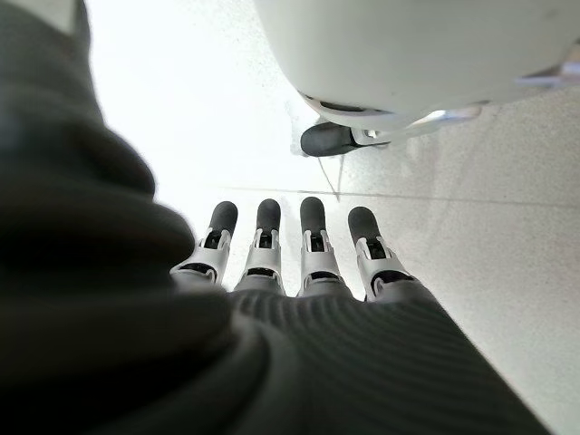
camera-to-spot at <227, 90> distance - 47.9 centimetres
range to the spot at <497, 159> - 44.4 centimetres
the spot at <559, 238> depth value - 45.9 centimetres
